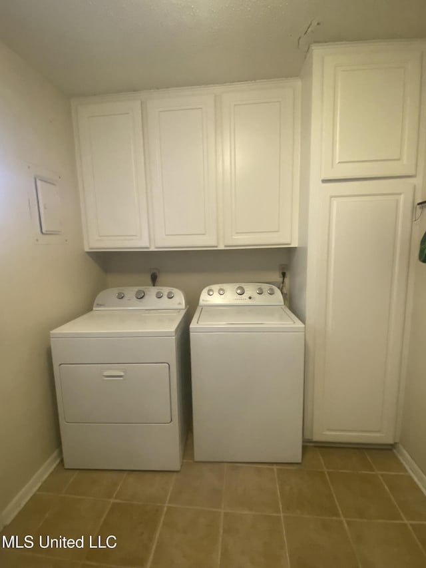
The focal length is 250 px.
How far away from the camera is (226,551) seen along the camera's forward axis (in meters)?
1.06

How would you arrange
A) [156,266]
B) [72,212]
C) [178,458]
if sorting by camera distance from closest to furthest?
[178,458]
[72,212]
[156,266]

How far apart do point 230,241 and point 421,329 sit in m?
1.20

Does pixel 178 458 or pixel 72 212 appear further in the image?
pixel 72 212

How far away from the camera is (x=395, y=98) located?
1.29 meters

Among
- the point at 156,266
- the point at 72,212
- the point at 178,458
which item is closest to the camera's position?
the point at 178,458

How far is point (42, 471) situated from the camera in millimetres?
1411

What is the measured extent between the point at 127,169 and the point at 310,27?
124 cm

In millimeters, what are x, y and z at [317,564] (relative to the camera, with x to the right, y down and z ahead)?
(418, 1125, 1009)

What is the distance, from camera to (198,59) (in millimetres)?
1372

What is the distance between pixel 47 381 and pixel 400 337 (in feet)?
6.78

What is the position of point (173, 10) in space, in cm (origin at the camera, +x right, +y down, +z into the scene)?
(-17, -117, 108)

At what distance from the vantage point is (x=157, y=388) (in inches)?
53.7

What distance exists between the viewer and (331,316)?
1463 millimetres

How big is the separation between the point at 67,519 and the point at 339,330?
1.69 m

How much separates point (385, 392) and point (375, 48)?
1872mm

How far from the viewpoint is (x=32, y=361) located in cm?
137

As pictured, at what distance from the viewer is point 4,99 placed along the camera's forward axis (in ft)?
4.02

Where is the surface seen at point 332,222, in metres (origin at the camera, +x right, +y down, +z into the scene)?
(0.67, -0.35, 1.40)

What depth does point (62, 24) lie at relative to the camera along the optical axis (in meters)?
1.14

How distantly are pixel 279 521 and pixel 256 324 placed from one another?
91 centimetres

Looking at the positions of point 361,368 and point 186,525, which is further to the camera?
point 361,368

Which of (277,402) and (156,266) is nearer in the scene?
(277,402)
